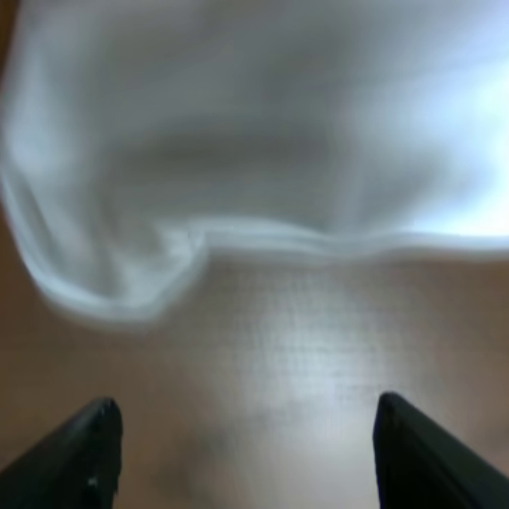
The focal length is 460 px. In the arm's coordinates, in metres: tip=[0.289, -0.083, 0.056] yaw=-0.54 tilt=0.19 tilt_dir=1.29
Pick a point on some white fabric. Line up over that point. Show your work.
White fabric: pixel (328, 127)
Spot straight below the gripper: (243, 301)
Gap right in the image ≈ 0.026 m
Gap up in the image ≈ 0.058 m
Image right, in the arm's axes = (cos(yaw), sin(yaw)) = (cos(-0.54), sin(-0.54)) = (0.858, -0.514)
Image up, in the arm's axes = (-sin(yaw), cos(yaw)) = (0.514, 0.858)
Move = gap right · image right + gap up · image up = 0.026 · (0.858, -0.514) + 0.058 · (0.514, 0.858) = (0.052, 0.036) m
Goal = tip + move = (0.289, -0.083) + (0.052, 0.036) = (0.341, -0.047) m
Distance to move = √(0.052² + 0.036²) = 0.063 m
Lined up before the move (within 0.02 m)? 0.063 ≥ 0.02, so no
